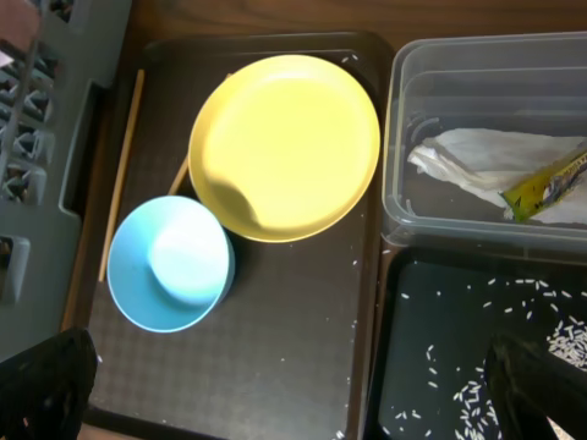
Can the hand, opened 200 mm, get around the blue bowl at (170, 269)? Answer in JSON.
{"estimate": true}
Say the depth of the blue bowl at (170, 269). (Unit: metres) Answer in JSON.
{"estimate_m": 0.396}
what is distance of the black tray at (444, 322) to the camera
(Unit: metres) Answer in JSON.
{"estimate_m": 0.330}
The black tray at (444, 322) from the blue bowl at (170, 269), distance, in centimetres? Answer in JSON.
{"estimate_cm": 25.8}
